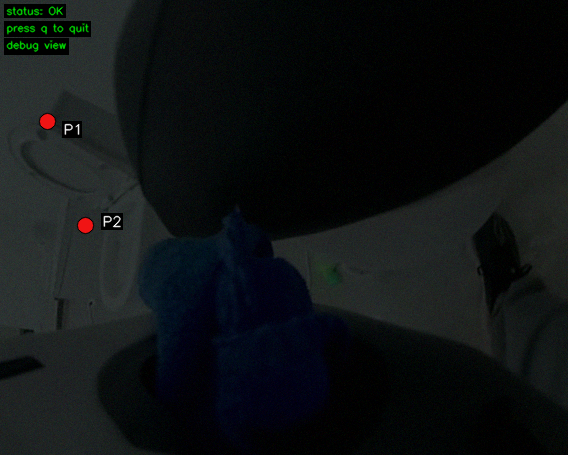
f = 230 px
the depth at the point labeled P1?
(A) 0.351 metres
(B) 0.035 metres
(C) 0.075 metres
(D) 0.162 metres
(A)
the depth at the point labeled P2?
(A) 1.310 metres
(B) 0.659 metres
(A)
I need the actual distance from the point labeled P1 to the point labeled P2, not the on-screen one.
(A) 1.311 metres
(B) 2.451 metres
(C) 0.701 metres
(A)
